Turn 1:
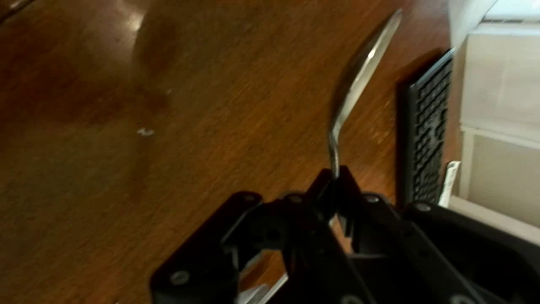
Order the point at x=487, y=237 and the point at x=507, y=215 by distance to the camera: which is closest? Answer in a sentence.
In the comparison between the point at x=487, y=237 and the point at x=507, y=215, the closer to the camera is the point at x=487, y=237.
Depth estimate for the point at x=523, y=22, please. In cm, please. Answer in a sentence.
Along the camera's viewing axis, the point at x=523, y=22 is 211.5 centimeters out.
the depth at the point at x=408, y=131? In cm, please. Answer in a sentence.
The depth at the point at x=408, y=131 is 42.9 centimeters.
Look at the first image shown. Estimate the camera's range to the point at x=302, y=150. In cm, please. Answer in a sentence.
The distance between the lens and the point at x=302, y=150 is 32.2 centimeters.
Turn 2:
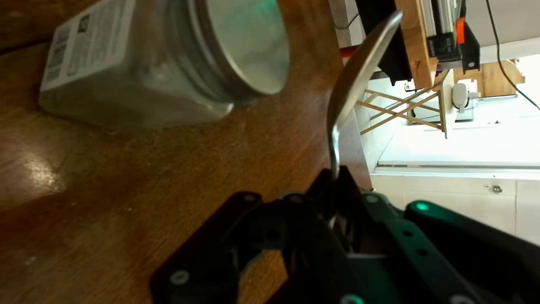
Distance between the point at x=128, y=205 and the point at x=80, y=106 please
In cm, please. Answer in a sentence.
Measured in 3D, the distance from the point at x=128, y=205 to the point at x=80, y=106 is 6.4 centimeters.
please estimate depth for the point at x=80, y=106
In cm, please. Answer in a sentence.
The range from the camera to the point at x=80, y=106 is 13.0 centimeters.
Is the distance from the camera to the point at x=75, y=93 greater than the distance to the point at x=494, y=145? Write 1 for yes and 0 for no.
0
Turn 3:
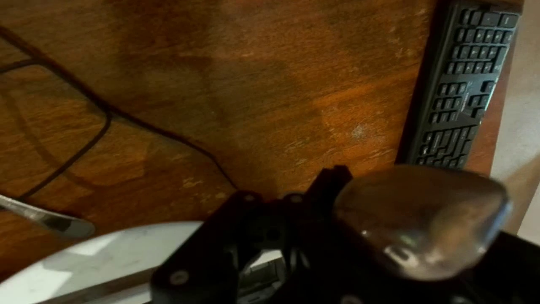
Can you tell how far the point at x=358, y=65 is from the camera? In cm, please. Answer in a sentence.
The range from the camera to the point at x=358, y=65 is 35.2 centimeters.
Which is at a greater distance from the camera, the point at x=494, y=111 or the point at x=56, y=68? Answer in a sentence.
Of the pair the point at x=494, y=111 and the point at x=56, y=68, the one farther out is the point at x=494, y=111.
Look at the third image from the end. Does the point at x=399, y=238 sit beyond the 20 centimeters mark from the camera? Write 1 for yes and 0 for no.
0
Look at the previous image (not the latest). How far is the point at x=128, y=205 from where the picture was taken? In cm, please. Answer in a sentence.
The camera sees the point at x=128, y=205 at a depth of 17.1 centimeters.
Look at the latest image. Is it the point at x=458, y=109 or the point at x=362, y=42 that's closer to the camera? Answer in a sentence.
Of the two, the point at x=458, y=109 and the point at x=362, y=42, the one nearest the camera is the point at x=362, y=42.
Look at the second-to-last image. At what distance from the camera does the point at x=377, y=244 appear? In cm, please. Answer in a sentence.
The distance from the camera to the point at x=377, y=244 is 10.4 centimeters.
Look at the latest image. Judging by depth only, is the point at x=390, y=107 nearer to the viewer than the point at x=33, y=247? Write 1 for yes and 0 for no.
0
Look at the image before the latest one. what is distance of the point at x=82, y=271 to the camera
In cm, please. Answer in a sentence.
From the look of it, the point at x=82, y=271 is 15.2 centimeters from the camera.
